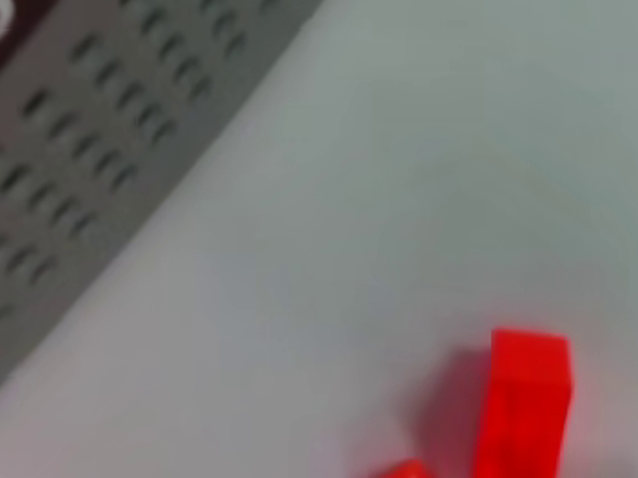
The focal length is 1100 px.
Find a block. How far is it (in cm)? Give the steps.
Location: (530, 381)
Edges: (482, 420), (564, 432)
Size in pixels = sqrt((564 - 482)^2 + (432 - 420)^2) = 83 px
Physical size: about 1.5 cm
Depth = focal length * physical size / size in pixels = 1100 * 1.5 / 83 = 19.9 cm
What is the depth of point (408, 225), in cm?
22.8
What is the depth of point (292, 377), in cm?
22.1
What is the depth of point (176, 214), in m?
0.23
